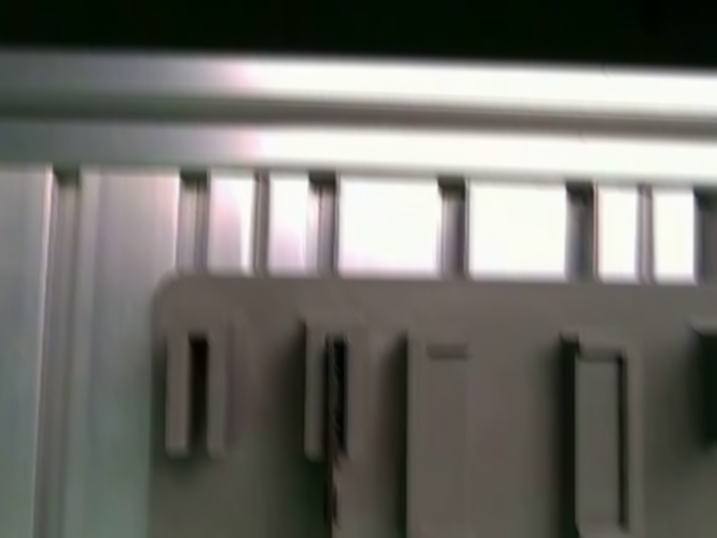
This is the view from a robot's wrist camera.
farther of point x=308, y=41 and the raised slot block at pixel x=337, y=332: point x=308, y=41
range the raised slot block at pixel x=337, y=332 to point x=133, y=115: 9cm
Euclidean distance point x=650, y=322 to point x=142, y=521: 16cm
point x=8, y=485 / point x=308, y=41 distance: 89cm
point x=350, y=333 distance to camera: 20cm
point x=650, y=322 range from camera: 21cm
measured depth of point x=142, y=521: 20cm
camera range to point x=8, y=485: 19cm
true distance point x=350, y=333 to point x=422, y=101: 8cm
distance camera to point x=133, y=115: 21cm
